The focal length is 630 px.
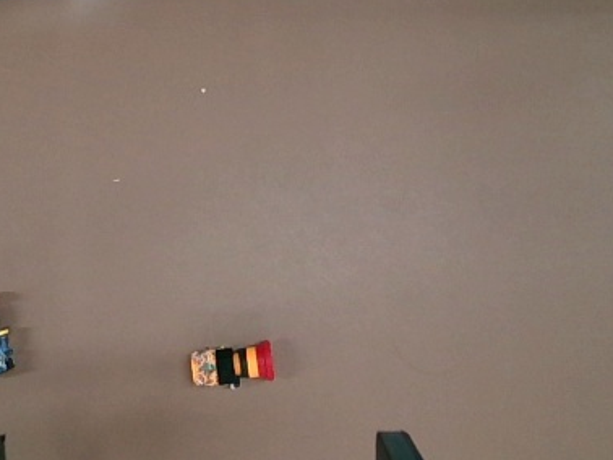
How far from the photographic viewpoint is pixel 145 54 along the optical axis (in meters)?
0.631

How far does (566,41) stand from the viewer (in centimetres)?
69.3

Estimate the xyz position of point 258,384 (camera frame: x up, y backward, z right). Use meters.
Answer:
(-0.151, -0.614, -0.048)

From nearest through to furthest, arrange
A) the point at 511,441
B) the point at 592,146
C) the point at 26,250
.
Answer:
the point at 26,250
the point at 511,441
the point at 592,146

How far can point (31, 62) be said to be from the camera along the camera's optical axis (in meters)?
0.615

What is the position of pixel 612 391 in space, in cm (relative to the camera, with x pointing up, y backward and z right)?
(-15.9, -66.0, 30.0)

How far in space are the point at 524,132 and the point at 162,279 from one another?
40.1 cm

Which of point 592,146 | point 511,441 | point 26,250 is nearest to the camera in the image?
point 26,250

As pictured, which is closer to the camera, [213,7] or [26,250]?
[26,250]

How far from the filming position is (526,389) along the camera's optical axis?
649 mm

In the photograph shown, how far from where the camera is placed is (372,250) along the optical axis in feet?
2.106

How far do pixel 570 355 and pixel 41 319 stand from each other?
0.524 m

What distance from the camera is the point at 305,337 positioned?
2.049 ft

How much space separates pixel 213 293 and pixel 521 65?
15.76 inches

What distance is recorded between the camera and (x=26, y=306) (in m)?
0.590

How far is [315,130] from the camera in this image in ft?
2.122

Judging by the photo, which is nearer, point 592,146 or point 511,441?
point 511,441

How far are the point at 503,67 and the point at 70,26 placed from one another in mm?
455

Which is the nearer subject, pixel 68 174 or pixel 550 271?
pixel 68 174

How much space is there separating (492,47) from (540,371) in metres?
0.336

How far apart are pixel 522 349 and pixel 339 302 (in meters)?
0.188

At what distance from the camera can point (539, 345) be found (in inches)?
25.78

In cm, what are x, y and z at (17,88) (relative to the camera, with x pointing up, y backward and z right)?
(14.6, -61.0, -29.7)
